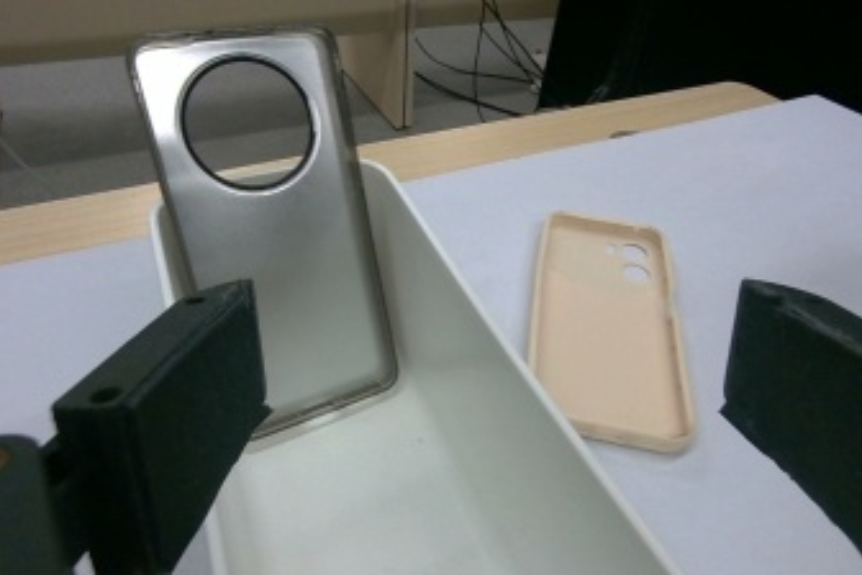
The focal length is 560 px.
### Check whether the width of the beige phone case at (611, 329) is under 6 in. True or false?
True.

### Which is closest to the camera between the long white bin at (486, 404) and the beige phone case at (611, 329)?
The long white bin, by the look of it.

